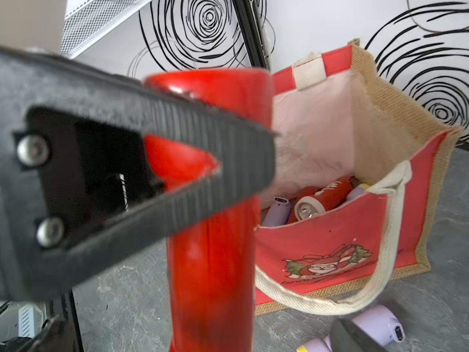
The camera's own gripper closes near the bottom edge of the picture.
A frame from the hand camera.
The handle at pixel (391, 186) sits 0.190 meters from the gripper's fingertips.
